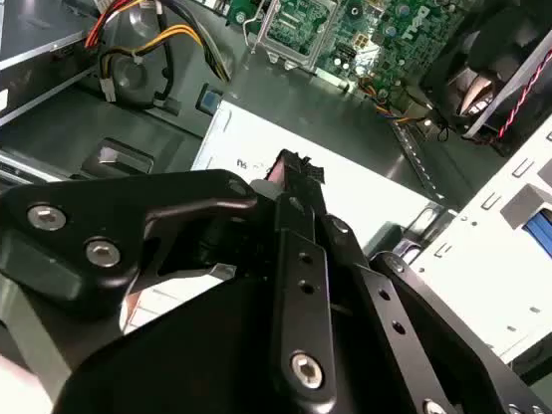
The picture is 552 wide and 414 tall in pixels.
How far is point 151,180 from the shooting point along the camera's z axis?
9.7 cm

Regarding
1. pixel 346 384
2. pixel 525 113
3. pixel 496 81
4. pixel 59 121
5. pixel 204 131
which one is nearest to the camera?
pixel 346 384

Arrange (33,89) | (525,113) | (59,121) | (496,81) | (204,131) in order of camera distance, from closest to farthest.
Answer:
(525,113) < (496,81) < (33,89) < (59,121) < (204,131)

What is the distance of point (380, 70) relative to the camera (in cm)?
31.8

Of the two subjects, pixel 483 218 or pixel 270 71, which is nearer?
pixel 483 218

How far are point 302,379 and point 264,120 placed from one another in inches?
6.15

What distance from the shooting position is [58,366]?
0.208 feet

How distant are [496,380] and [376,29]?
0.914 ft

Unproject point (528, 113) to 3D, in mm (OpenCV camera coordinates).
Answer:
(122, -45, 189)

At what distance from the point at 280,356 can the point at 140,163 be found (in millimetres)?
181

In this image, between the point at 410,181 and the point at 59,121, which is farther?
the point at 59,121

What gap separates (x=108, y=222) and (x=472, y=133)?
0.183m

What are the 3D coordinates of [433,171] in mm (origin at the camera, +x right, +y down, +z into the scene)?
(105, -24, 264)

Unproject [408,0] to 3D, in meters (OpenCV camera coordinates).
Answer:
(0.098, -0.153, 0.289)

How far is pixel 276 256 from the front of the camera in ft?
0.299

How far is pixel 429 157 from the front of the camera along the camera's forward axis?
282 mm

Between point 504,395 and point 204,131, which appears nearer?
point 504,395

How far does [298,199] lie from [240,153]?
3.59 inches

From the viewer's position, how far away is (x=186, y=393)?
6.0cm

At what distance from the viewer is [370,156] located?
0.233 m

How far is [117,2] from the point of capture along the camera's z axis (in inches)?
10.25

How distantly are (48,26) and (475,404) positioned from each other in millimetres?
306

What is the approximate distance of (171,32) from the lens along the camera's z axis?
266 millimetres
